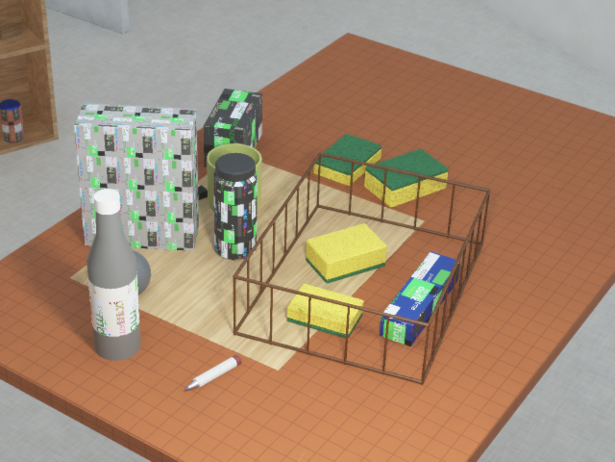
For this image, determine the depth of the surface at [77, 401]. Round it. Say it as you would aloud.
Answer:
one hundred forty-eight centimetres
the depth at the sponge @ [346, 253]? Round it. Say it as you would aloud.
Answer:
one hundred sixty-nine centimetres
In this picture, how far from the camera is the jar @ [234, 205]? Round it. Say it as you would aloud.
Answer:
one hundred sixty-seven centimetres
